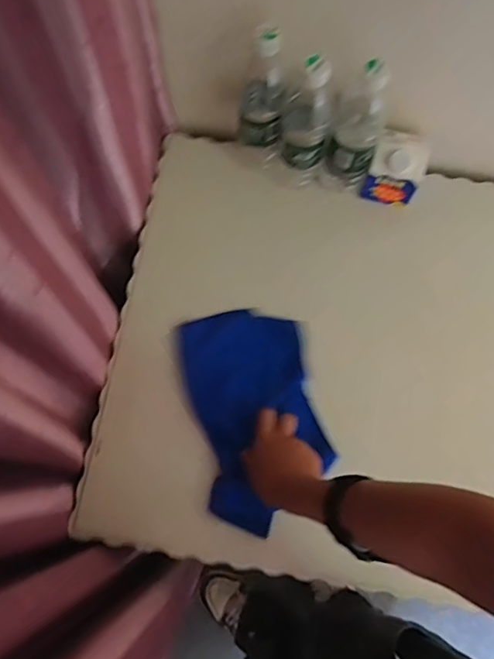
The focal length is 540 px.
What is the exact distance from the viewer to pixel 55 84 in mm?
488

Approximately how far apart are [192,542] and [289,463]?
6.92 inches

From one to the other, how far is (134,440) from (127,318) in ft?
0.544

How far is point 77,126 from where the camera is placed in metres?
0.546

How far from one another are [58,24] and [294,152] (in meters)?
0.343

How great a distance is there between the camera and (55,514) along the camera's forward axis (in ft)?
2.109

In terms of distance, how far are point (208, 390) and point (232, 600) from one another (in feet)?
2.198

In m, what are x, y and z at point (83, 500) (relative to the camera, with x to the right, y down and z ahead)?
(-0.204, 0.213, 0.668)

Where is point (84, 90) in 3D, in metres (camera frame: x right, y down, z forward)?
(-0.157, -0.230, 0.515)

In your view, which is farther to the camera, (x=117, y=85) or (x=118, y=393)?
(x=118, y=393)

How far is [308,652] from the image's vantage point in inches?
28.21

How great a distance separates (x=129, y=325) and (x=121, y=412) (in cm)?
11.8

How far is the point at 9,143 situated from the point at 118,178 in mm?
183

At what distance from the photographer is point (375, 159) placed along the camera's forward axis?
713 millimetres

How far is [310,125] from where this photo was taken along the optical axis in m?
0.668

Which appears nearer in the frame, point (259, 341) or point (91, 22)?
point (91, 22)

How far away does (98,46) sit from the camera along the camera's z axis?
18.04 inches

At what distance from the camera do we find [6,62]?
0.437 metres

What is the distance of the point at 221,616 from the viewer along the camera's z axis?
3.759 ft

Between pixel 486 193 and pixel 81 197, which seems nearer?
pixel 81 197

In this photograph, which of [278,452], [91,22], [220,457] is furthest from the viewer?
[220,457]

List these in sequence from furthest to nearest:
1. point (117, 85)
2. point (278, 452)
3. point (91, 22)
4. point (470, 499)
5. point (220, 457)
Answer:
point (220, 457)
point (278, 452)
point (117, 85)
point (91, 22)
point (470, 499)

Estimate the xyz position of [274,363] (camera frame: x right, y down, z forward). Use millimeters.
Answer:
(37, 46, 714)
